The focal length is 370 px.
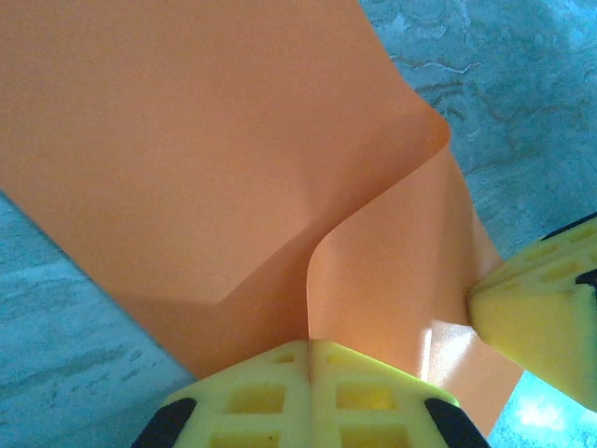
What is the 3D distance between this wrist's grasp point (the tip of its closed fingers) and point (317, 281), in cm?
2.1

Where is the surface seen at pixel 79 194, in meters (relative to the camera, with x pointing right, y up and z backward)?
(-0.044, 0.006, -0.072)

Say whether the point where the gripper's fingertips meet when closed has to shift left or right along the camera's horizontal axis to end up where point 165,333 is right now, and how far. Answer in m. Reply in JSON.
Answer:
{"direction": "left", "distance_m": 0.031}

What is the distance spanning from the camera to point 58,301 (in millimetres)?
70

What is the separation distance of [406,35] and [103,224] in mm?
101

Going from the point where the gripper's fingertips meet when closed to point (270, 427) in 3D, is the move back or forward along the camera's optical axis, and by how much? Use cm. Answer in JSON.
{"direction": "back", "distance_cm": 3.5}

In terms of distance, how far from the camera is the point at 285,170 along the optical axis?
0.093m

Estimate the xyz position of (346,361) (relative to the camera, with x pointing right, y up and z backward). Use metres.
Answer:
(0.009, -0.029, -0.078)

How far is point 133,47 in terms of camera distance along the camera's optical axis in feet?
0.251

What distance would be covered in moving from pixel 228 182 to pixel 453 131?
80mm

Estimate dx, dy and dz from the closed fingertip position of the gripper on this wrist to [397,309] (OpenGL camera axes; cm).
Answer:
(2.7, 1.0, -1.5)

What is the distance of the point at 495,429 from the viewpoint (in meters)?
0.132

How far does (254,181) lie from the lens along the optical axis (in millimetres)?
89

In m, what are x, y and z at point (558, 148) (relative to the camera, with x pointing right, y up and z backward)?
(0.106, 0.031, -0.151)

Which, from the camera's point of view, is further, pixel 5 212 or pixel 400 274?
pixel 400 274

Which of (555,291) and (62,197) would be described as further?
(555,291)

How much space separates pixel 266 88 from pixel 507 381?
132 mm

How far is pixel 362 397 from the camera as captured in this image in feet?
0.237

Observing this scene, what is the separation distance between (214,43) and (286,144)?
2.9cm

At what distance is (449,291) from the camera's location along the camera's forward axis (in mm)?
117

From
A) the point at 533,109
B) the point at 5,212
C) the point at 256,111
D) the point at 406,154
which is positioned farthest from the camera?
the point at 533,109

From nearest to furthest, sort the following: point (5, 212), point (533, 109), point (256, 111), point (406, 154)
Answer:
1. point (5, 212)
2. point (256, 111)
3. point (406, 154)
4. point (533, 109)

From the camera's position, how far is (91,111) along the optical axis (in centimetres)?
7.3

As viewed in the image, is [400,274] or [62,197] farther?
[400,274]

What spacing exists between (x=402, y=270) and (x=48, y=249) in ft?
0.288

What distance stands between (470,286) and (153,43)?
0.116m

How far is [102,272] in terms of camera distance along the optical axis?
7.4 cm
